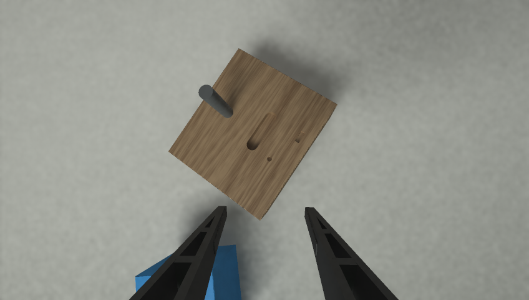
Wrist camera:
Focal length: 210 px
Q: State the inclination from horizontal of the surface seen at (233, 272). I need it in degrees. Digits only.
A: 90
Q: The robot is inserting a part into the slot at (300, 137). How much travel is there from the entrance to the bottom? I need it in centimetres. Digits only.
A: 0.3
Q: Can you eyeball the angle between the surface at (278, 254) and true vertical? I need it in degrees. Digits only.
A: 90
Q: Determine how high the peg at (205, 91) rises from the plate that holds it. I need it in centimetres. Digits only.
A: 5.3
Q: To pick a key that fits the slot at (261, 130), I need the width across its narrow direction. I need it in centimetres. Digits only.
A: 1.1
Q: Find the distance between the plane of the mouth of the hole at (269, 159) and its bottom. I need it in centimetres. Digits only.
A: 0.3
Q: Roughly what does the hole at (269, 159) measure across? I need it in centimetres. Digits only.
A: 0.5
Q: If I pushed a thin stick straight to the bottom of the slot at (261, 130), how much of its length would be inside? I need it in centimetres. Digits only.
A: 0.9
